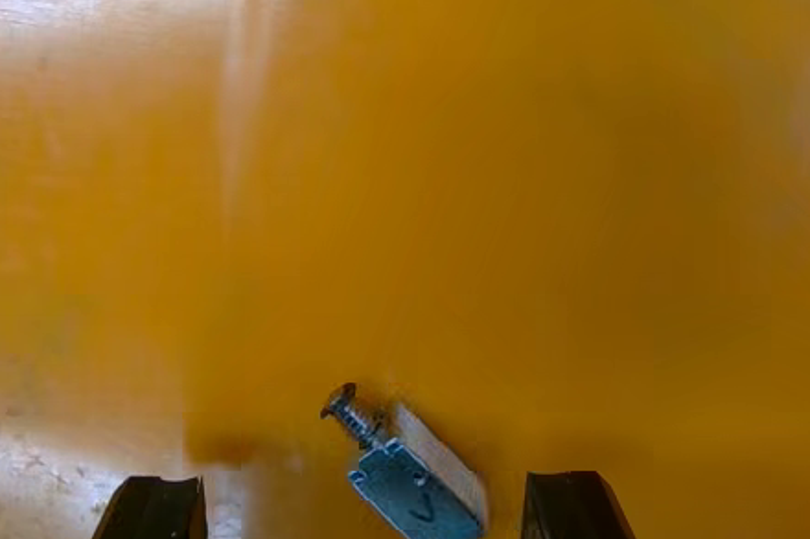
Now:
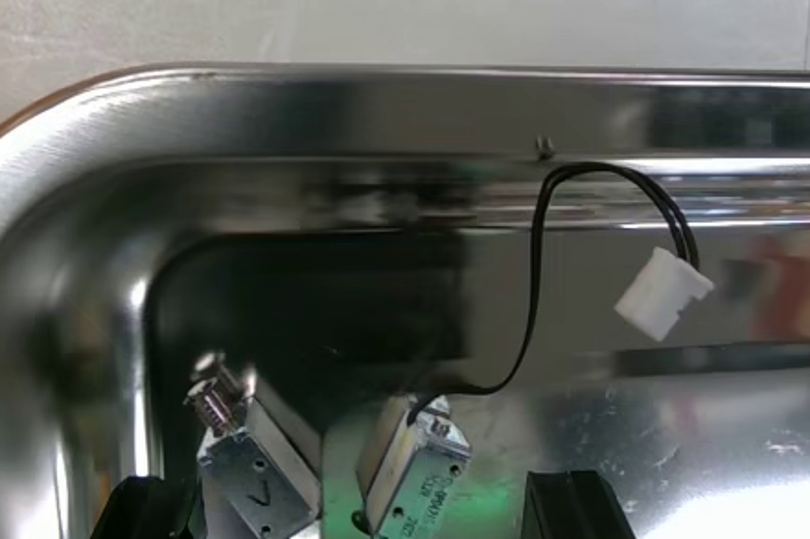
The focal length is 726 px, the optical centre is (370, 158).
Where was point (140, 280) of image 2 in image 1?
out of view
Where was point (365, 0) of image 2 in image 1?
out of view
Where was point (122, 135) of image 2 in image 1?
out of view
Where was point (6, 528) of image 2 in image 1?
out of view
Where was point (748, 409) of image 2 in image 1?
out of view
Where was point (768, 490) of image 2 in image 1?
out of view
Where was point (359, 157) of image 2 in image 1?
out of view
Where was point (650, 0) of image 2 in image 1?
out of view
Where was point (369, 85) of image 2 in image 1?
out of view
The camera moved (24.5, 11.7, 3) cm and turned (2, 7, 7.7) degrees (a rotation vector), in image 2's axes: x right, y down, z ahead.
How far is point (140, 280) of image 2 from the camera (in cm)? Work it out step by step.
In image 1: out of view, so can't triangulate
Depth ≈ 11.8 cm
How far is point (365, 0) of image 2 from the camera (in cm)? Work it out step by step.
In image 1: out of view, so can't triangulate
Depth ≈ 12.2 cm
